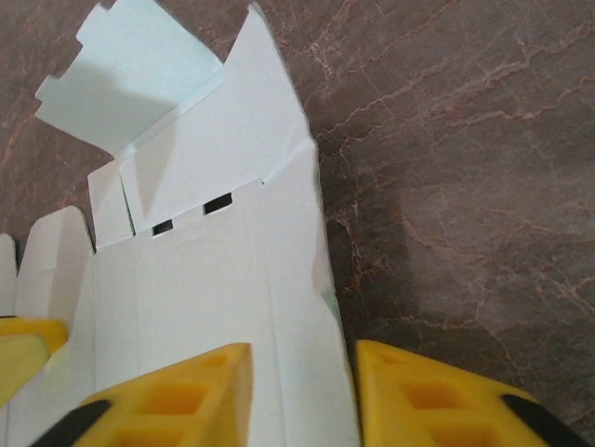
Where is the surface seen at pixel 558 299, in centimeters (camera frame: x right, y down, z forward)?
(7.0, 2.1, 9.8)

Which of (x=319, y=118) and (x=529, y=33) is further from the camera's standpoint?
(x=319, y=118)

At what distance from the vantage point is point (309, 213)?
0.390 feet

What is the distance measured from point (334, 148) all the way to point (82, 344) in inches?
7.28

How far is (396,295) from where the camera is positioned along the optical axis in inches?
4.74

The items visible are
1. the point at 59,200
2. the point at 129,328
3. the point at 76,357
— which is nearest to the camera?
the point at 129,328

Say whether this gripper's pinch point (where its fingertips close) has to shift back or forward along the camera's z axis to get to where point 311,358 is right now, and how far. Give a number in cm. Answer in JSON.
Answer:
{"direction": "forward", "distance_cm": 2.2}

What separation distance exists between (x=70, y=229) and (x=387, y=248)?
20.8 centimetres

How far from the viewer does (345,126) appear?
13.9 cm

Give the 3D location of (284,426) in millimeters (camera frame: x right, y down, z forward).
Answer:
(-6, 70, 123)

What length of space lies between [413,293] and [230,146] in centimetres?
9.2

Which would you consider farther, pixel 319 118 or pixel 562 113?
pixel 319 118

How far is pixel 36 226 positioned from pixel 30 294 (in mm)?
48

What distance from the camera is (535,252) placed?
4.01 inches

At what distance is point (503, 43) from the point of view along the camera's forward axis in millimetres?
113

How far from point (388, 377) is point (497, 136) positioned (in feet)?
0.267

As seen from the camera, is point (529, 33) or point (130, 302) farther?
point (130, 302)

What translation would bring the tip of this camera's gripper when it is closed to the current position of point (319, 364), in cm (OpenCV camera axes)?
(0.5, 0.9, 1.9)

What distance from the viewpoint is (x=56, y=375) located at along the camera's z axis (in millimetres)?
219

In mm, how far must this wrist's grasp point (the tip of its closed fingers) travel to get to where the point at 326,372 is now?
21

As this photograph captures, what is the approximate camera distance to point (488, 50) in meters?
0.115

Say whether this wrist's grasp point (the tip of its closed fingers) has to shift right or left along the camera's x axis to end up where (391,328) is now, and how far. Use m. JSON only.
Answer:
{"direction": "right", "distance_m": 0.030}

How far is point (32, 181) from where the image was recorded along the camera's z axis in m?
0.272

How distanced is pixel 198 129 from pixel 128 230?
75 millimetres

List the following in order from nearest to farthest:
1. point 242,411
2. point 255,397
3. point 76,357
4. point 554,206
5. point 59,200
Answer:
point 242,411 < point 554,206 < point 255,397 < point 76,357 < point 59,200

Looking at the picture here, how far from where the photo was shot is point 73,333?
21.5 centimetres

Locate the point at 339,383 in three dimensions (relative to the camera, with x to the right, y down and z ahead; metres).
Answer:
(0.011, 0.048, 0.106)
